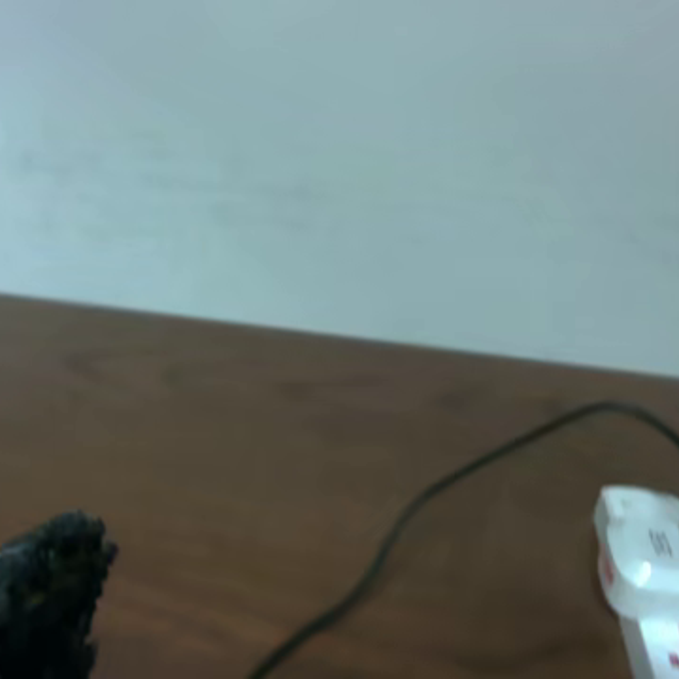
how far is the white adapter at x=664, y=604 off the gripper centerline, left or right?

From here, 0.141 m right.

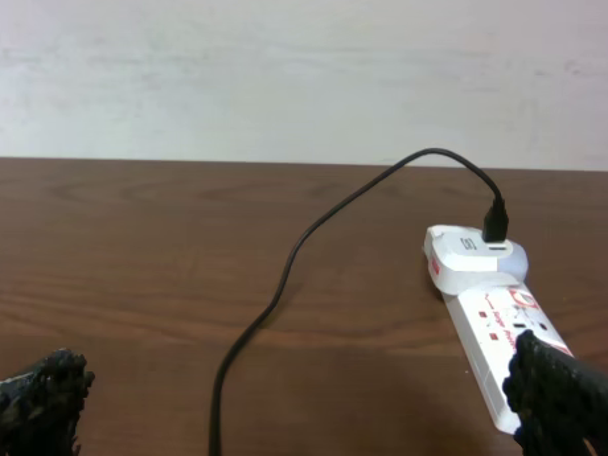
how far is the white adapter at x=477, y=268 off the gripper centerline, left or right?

From here, 0.146 m right.

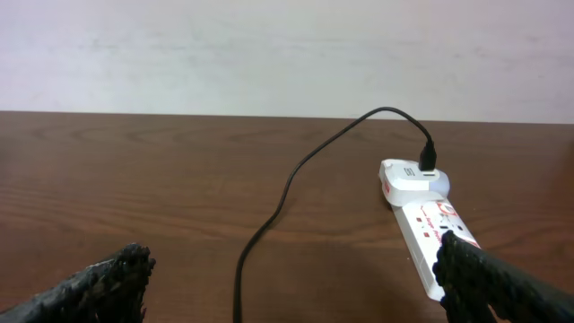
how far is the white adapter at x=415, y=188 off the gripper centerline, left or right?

From here, 0.146 m right.

